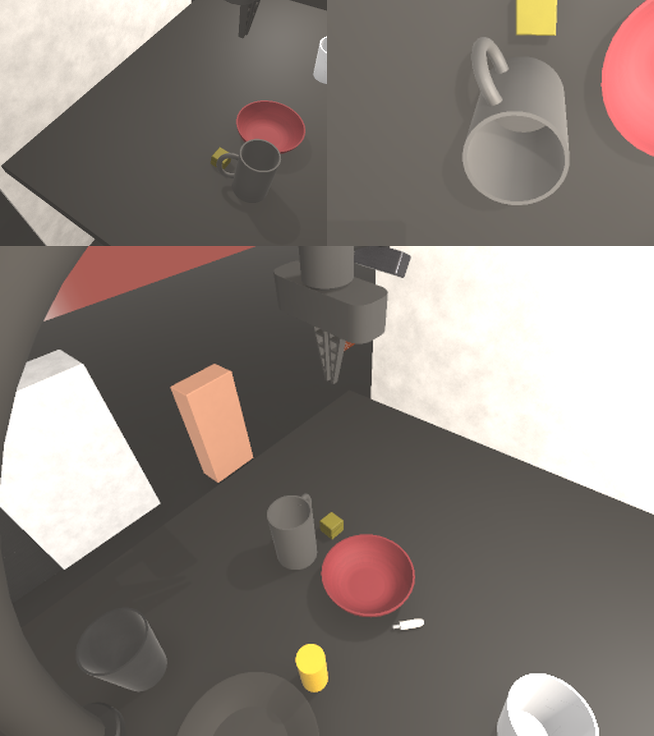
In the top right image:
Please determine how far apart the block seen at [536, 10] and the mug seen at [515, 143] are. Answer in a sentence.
distance from the block seen at [536, 10] to the mug seen at [515, 143] is roughly 11.4 centimeters
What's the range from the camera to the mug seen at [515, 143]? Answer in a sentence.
Along the camera's viewing axis, the mug seen at [515, 143] is 43.5 centimeters out.
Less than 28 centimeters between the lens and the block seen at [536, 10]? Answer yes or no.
No.
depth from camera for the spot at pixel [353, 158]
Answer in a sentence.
The estimated depth of the spot at pixel [353, 158] from the camera is 48.7 centimeters.
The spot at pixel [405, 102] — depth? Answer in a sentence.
The depth of the spot at pixel [405, 102] is 45.8 centimeters.
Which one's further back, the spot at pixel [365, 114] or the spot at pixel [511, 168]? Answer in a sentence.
Of the spot at pixel [365, 114] and the spot at pixel [511, 168], the camera is farther from the spot at pixel [365, 114].
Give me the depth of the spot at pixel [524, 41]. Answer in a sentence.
Judging by eye, the spot at pixel [524, 41] is 42.3 centimeters from the camera.
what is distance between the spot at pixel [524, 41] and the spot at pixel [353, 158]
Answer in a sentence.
Measured point to point, the spot at pixel [524, 41] and the spot at pixel [353, 158] are 19.4 centimeters apart.
